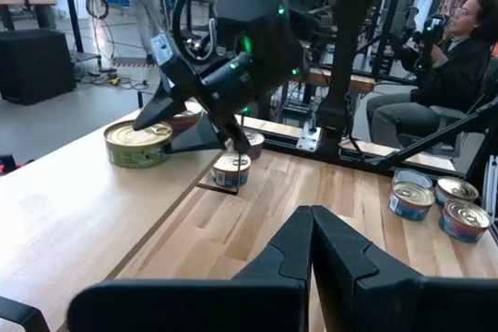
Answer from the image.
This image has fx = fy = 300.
- the gold-lidded can at (135, 147) lateral offset from jaws (inches; use signs: + is left): 7.9
- end effector to the gold-lidded can at (135, 147) axial (inches): 10.4
